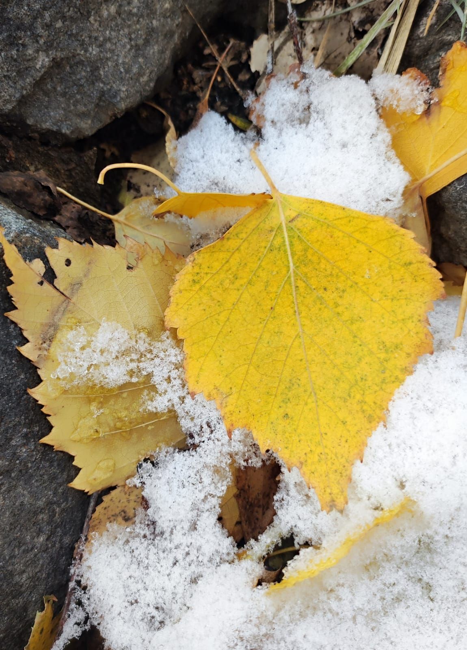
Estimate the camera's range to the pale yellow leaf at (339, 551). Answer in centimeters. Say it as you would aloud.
Ten centimetres.
